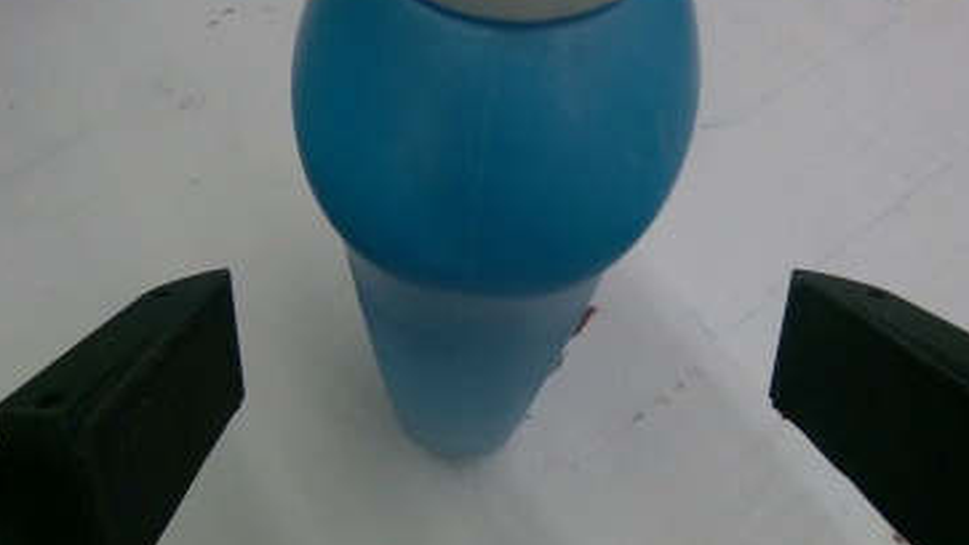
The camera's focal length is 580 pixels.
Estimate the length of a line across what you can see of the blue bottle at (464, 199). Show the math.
Actual size ≈ 4.1 cm
Endpoints: (316, 199), (666, 199)
Size in the image = 666 - 316 = 350 px
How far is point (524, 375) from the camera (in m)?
0.110
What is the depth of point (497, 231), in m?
0.063
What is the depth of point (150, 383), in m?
0.070
